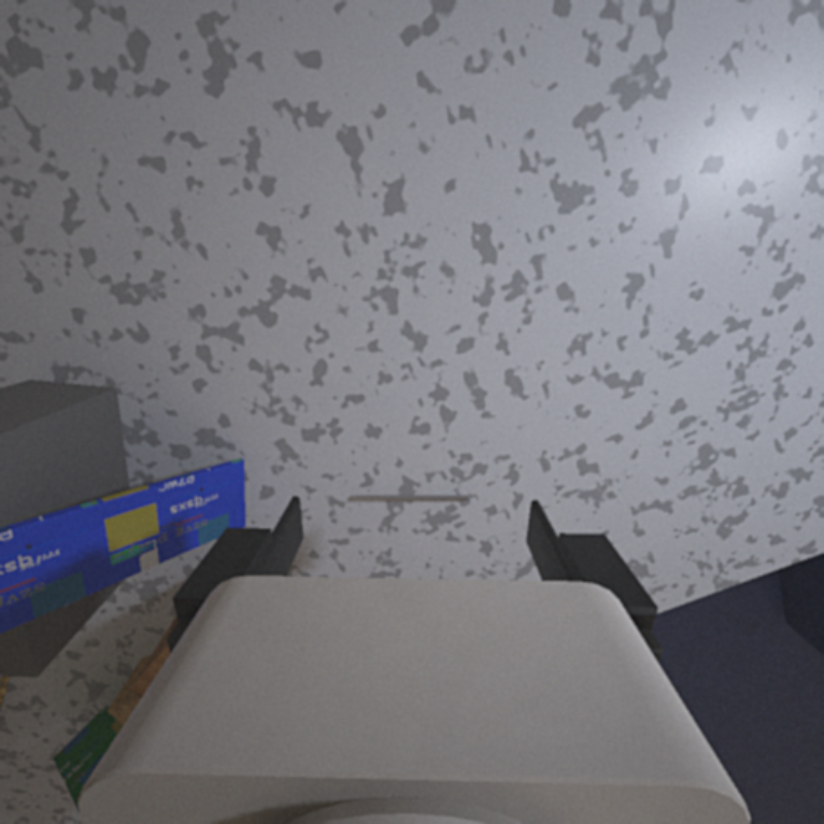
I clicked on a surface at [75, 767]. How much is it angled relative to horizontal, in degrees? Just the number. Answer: 90
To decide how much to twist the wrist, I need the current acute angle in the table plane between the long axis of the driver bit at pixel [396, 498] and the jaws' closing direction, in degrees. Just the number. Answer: 1
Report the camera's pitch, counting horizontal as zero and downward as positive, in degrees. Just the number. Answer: 71
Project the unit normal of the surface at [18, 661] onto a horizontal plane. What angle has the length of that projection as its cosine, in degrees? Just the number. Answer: 90
